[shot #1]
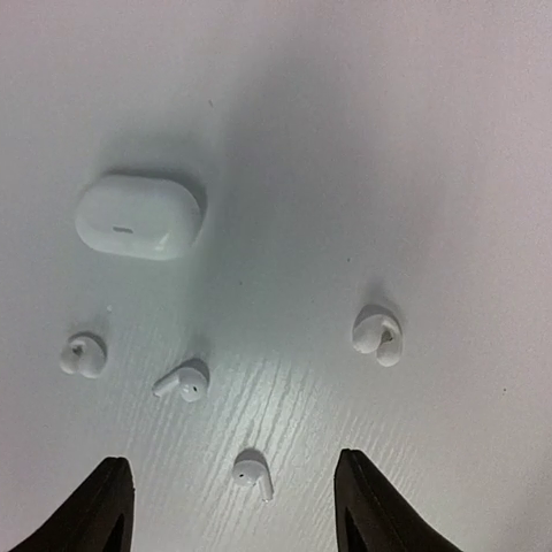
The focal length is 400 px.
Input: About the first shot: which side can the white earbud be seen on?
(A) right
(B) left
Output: (A) right
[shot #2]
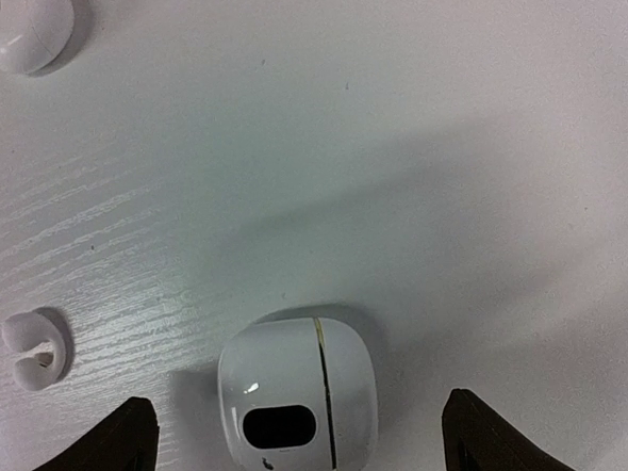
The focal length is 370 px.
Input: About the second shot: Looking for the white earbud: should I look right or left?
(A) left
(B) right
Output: (A) left
